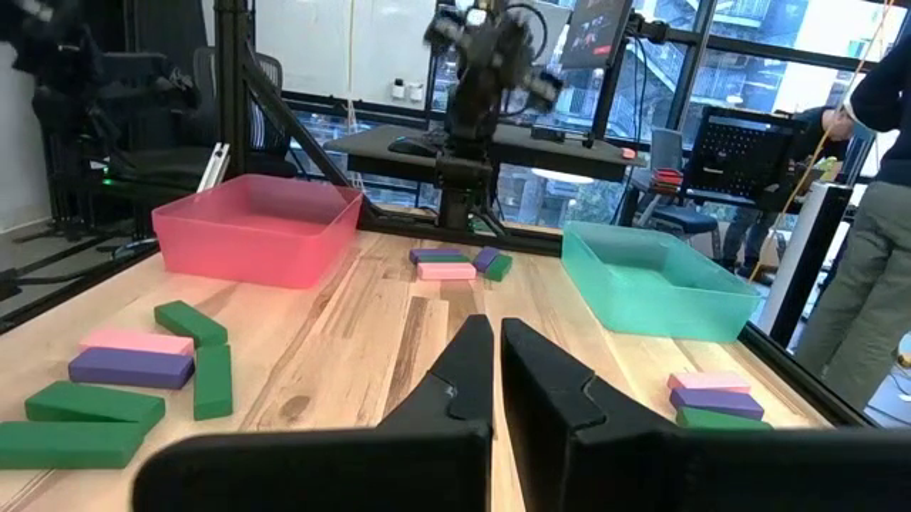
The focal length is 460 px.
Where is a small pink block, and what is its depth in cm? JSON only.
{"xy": [124, 340], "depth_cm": 36.1}
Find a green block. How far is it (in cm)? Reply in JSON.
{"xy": [67, 400], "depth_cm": 29.4}
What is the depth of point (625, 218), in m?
2.672
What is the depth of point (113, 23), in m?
2.166
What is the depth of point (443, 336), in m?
0.475
